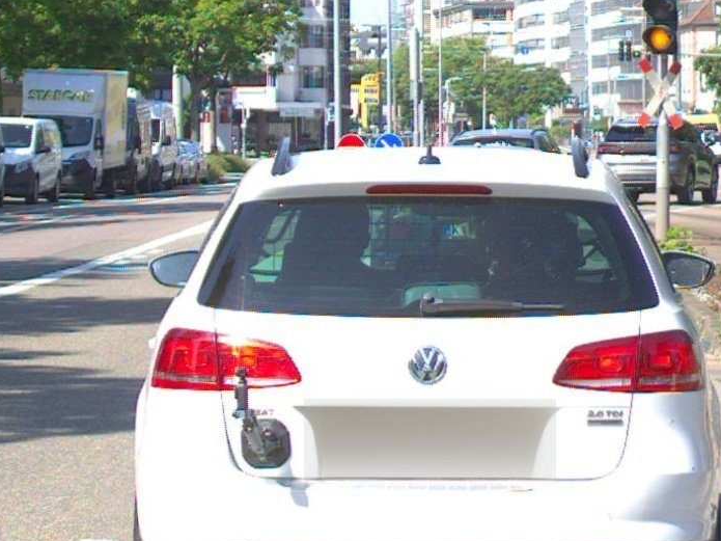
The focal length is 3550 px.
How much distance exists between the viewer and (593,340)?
31.4 ft

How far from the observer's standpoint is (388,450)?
964 cm

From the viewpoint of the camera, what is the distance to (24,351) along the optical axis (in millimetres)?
23544

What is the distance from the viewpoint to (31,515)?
45.5ft

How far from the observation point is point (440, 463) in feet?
31.7

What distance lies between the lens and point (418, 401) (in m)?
9.83

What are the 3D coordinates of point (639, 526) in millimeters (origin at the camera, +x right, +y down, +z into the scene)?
(744, 681, 9493)

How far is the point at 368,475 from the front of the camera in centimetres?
975

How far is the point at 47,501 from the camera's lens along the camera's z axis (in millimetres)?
14473

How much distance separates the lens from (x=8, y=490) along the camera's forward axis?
14.9 metres

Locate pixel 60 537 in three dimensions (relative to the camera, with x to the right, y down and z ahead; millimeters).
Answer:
(-1103, 974, 13207)

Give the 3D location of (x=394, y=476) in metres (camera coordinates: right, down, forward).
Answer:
(0.09, 0.56, 9.75)
